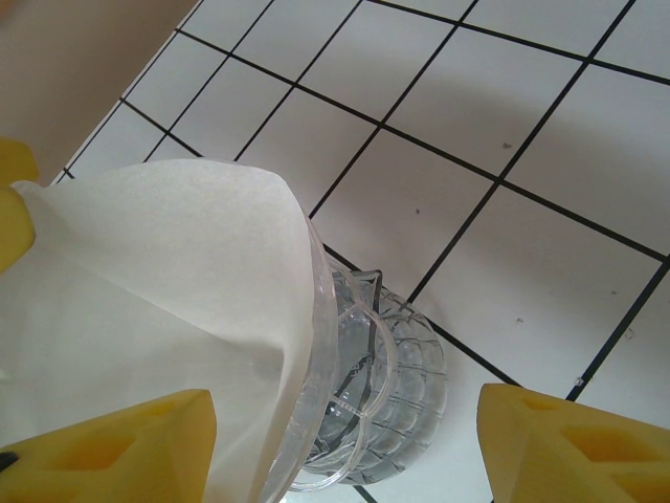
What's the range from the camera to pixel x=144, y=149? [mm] about 413 mm
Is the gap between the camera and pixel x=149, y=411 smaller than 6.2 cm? no
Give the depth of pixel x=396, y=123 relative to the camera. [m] about 0.31 m
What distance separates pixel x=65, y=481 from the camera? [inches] about 2 in
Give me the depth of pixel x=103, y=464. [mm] about 72 mm
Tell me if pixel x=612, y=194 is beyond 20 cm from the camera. yes
